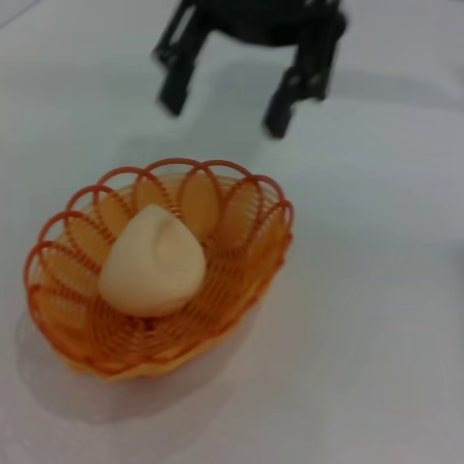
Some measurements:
Q1. How much distance lies between the basket at (67, 344) and the pastry at (154, 265), point to point?
(A) 3.4 cm (B) 1.9 cm (C) 1.1 cm (D) 6.0 cm
A1. D

Q2. the pastry how wide
(A) 8.6 cm (B) 6.0 cm (C) 4.1 cm
A2. B

Q3. Compute the depth of the pastry in camera coordinates.
(A) 32.7 cm (B) 58.2 cm
A3. A

